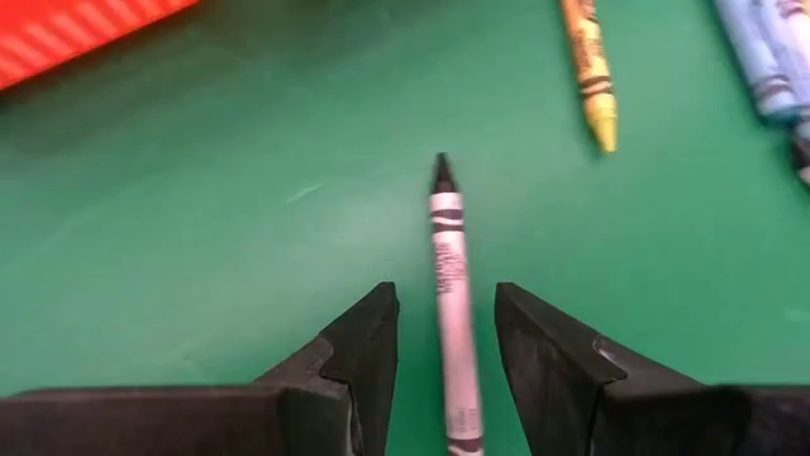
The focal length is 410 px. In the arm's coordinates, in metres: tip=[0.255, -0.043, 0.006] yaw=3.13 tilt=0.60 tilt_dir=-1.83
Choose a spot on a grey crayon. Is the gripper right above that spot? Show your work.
Grey crayon: pixel (448, 304)
Going straight down, the gripper lands at: (441, 304)
Offset right in the picture ≈ 0.002 m
Offset up in the picture ≈ 0.000 m
Picture right, in the arm's axes = (cos(yaw), sin(yaw)) = (cos(3.13), sin(3.13)) = (-1.000, 0.012)
Picture up, in the arm's axes = (-sin(yaw), cos(yaw)) = (-0.012, -1.000)
Move = offset right · picture right + offset up · picture up = 0.002 · (-1.000, 0.012) + 0.000 · (-0.012, -1.000) = (-0.002, 0.000) m
Target = tip + move = (0.255, -0.043) + (-0.002, 0.000) = (0.253, -0.043) m
Length of the move = √((-0.002)² + 0.000²) = 0.002 m
Lined up (within 0.02 m)? 0.002 < 0.02, so yes
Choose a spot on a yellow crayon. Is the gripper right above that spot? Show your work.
Yellow crayon: pixel (591, 70)
Going straight down, the gripper lands at: (441, 304)
Offset right in the picture ≈ 0.048 m
Offset up in the picture ≈ 0.073 m
Picture right, in the arm's axes = (cos(yaw), sin(yaw)) = (cos(3.13), sin(3.13)) = (-1.000, 0.012)
Picture up, in the arm's axes = (-sin(yaw), cos(yaw)) = (-0.012, -1.000)
Move = offset right · picture right + offset up · picture up = 0.048 · (-1.000, 0.012) + 0.073 · (-0.012, -1.000) = (-0.049, -0.072) m
Target = tip + move = (0.255, -0.043) + (-0.049, -0.072) = (0.206, -0.115) m
Length of the move = √((-0.049)² + (-0.072)²) = 0.087 m
Lined up (within 0.02 m)? 0.087 ≥ 0.02, so no
